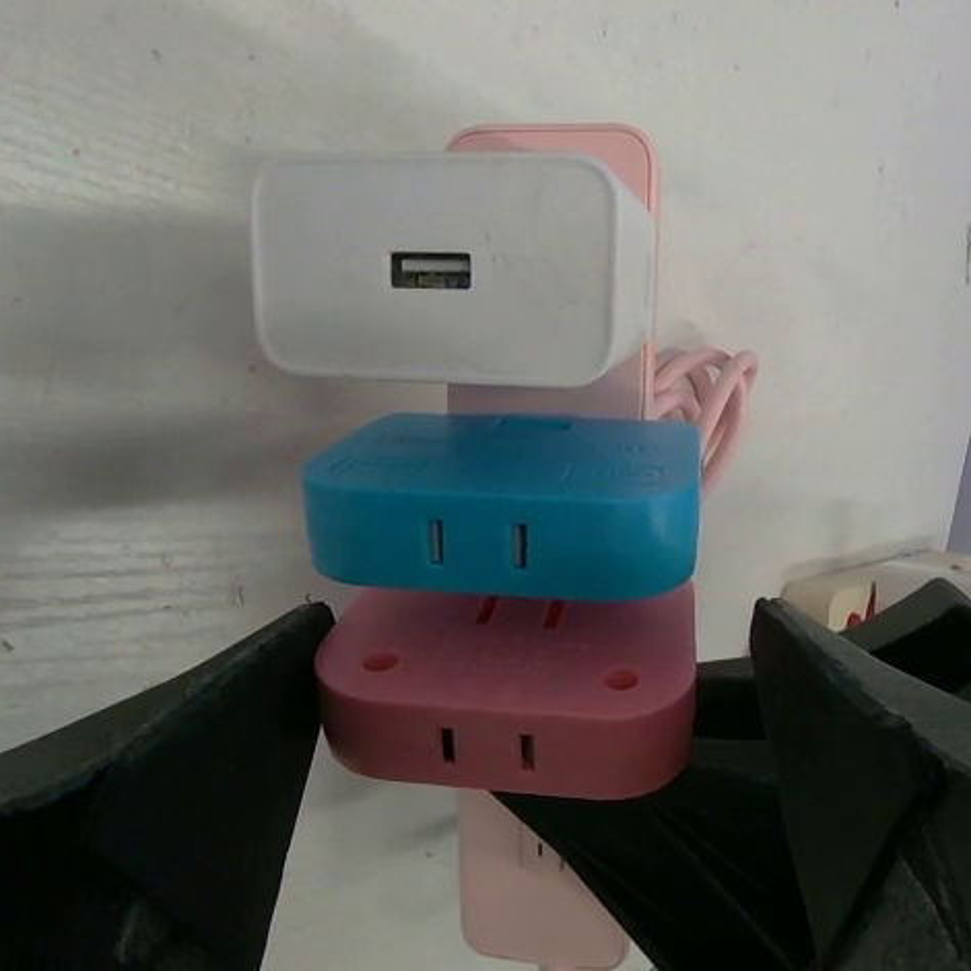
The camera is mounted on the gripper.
Along the gripper's axis, how far is the white USB charger ahead of the jaws?
Roughly 0.02 m
Sideways adjustment for the white USB charger?
Left: 0.01 m
Straight-line distance, gripper fingertips to the blue plug at column 504, row 504?
Roughly 0.04 m
Please estimate the fingertips' distance from the dark red plug at column 508, row 695.
Roughly 0.03 m
